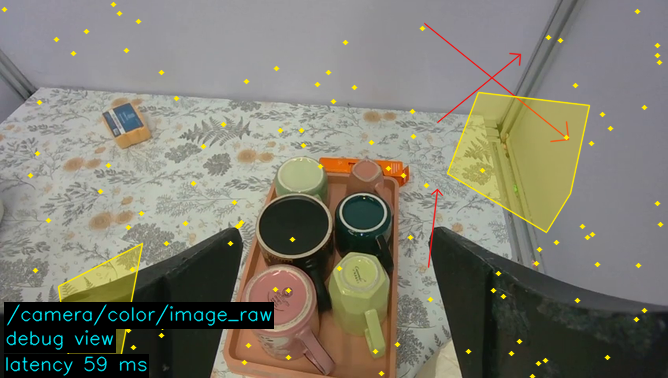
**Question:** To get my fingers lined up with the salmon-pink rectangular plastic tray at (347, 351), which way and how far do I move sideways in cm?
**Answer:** 1.4 centimetres to the right

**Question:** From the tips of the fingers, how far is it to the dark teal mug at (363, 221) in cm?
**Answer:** 34.1 centimetres

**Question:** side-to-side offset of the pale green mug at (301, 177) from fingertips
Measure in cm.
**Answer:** 5.5 centimetres to the left

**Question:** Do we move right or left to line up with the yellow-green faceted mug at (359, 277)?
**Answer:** Right

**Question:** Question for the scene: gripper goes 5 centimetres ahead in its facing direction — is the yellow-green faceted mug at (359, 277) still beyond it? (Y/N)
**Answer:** Y

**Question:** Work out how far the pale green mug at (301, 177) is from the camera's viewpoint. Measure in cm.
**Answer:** 53.2 centimetres

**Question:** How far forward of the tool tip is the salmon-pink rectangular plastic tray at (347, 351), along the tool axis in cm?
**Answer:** 4.9 centimetres

